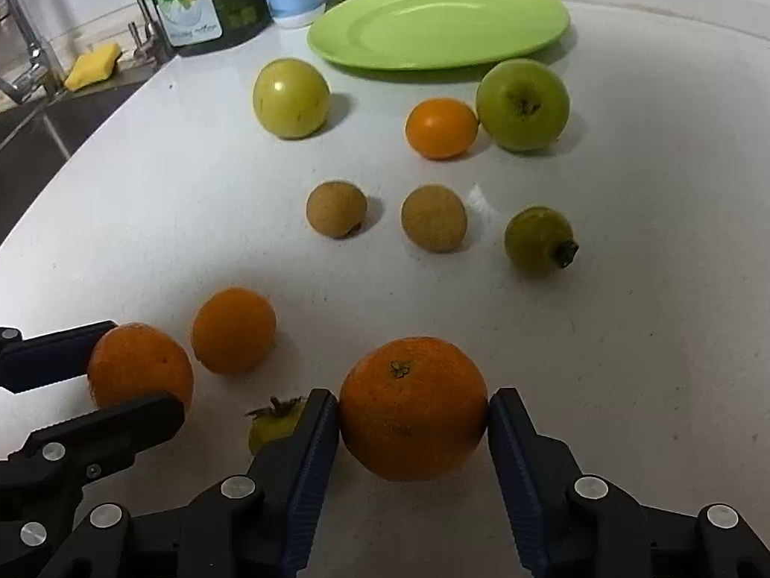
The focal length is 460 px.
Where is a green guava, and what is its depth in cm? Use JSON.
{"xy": [537, 241], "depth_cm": 17.5}
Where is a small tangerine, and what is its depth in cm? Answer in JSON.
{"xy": [440, 127], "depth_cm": 22.7}
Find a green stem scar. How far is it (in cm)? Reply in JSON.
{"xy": [402, 371], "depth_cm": 11.7}
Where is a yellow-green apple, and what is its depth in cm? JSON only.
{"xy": [291, 98], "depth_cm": 25.0}
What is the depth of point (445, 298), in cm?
18.9
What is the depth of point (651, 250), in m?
0.191
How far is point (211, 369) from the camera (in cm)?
16.5
